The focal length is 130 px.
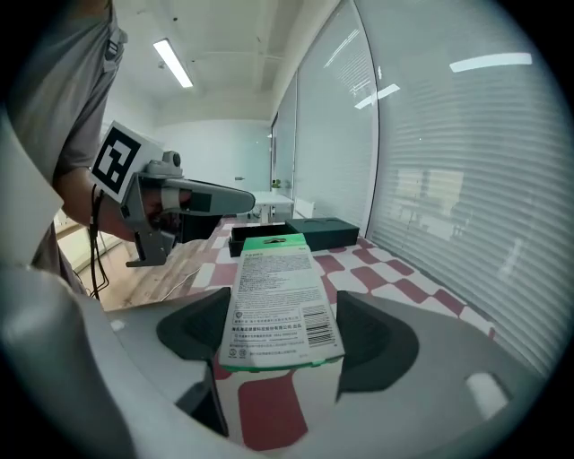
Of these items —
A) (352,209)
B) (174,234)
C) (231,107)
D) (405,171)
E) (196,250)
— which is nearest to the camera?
(174,234)

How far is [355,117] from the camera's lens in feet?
1.641

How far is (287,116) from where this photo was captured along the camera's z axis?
4.945 ft

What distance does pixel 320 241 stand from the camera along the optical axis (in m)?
0.416

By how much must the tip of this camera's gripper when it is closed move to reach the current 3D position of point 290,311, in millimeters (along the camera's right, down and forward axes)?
(9, 2, -27)

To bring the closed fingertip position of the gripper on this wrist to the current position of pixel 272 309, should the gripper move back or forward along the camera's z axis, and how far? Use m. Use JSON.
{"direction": "back", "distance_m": 0.026}

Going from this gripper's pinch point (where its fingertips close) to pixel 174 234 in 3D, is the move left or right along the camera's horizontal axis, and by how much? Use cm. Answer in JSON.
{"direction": "left", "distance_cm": 12.7}

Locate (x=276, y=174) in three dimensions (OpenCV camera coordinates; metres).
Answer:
(-0.176, -0.953, 2.372)

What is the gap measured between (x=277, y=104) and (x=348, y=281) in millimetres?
2967

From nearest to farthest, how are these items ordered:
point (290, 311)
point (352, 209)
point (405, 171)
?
point (290, 311) → point (405, 171) → point (352, 209)

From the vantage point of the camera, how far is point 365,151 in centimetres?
49.4

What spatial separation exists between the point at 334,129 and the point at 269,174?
2.707 metres

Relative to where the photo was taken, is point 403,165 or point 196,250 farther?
point 196,250

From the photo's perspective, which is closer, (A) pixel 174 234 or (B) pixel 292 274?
(B) pixel 292 274

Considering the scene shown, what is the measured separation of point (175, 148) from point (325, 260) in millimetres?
4049

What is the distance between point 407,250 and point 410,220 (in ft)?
0.331

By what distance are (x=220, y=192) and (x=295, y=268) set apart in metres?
0.107

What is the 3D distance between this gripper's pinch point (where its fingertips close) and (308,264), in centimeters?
3.3

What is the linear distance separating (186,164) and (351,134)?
3.603 metres

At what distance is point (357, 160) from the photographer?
1.809 feet

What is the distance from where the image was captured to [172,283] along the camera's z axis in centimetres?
110.3

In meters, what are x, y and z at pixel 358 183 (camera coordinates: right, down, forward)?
(0.332, -0.200, 0.568)

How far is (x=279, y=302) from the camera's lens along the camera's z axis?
0.279 ft

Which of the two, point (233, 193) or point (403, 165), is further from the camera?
point (403, 165)

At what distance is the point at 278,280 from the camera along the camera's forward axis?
9.9cm

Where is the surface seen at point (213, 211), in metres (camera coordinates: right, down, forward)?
(-0.078, -0.017, 0.135)

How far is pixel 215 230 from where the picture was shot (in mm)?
2563
